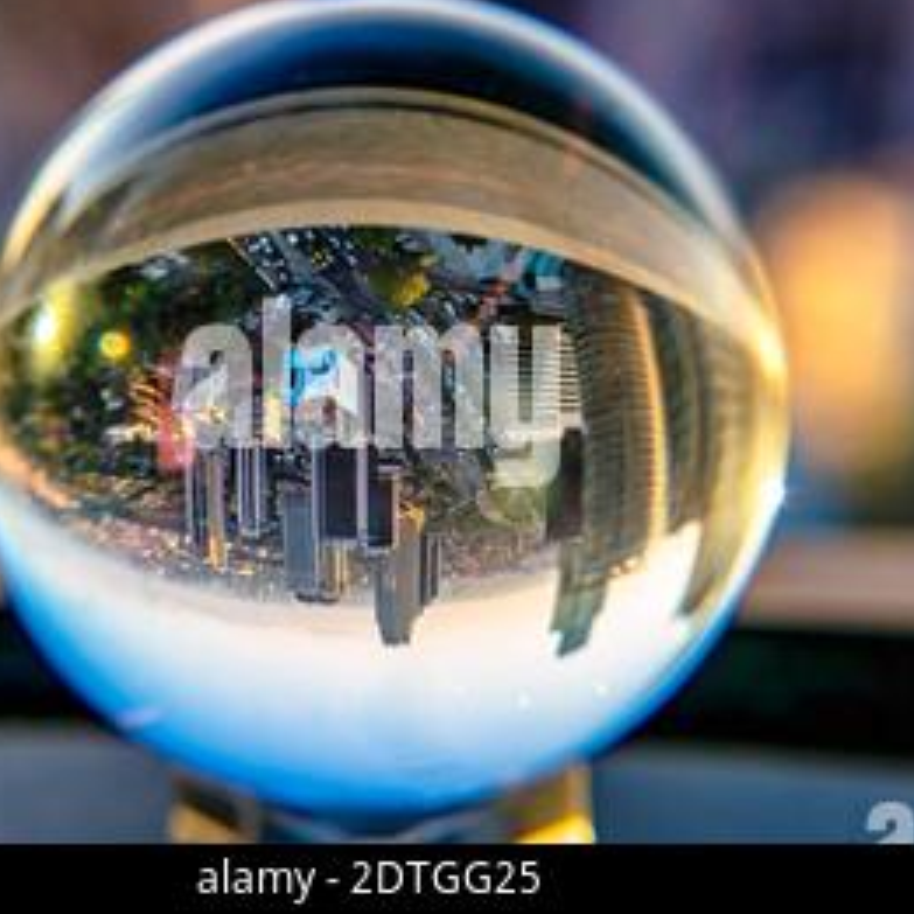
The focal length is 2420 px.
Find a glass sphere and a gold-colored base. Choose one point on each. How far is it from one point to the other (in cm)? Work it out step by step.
Glass sphere: at (372, 404), depth ≈ 22.0 cm
Gold-colored base: at (453, 828), depth ≈ 24.9 cm
Difference across the image ≈ 4.4 cm
Depth difference = 24.9 − 22.0 = 2.9 cm
Total distance = √(difference across the image² + depth difference²) = √(4.4² + 2.9²) = 5.3 cm
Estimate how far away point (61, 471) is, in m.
0.222
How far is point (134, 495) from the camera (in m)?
0.220
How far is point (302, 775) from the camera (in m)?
0.229
